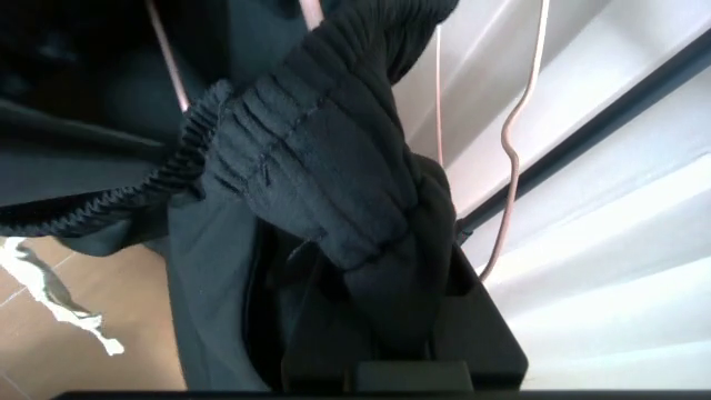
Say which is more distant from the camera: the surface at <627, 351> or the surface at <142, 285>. The surface at <142, 285>
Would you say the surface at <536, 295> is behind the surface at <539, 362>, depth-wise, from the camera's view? Nope
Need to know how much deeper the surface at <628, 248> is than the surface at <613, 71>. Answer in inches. 5.9 inches
